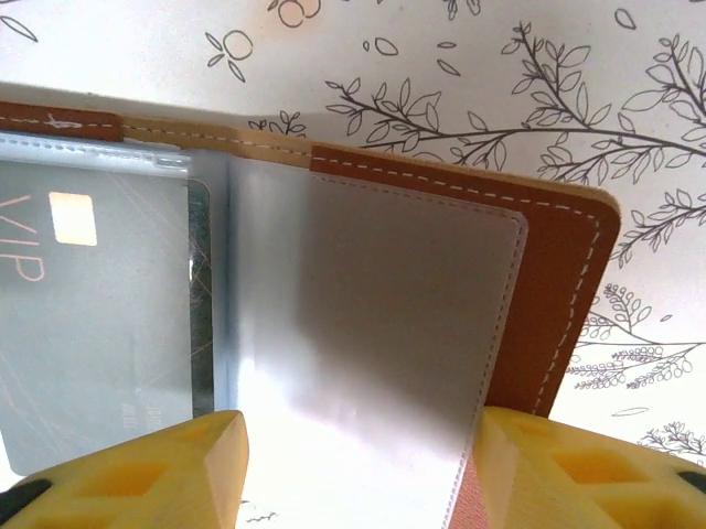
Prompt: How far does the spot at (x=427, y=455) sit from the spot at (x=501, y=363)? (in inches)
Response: about 1.2in

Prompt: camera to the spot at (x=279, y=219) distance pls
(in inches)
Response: about 3.5in

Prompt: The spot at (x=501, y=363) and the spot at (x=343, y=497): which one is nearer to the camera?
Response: the spot at (x=501, y=363)

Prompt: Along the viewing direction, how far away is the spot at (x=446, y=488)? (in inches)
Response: about 4.0in

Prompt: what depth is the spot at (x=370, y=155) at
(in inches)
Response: about 3.1in

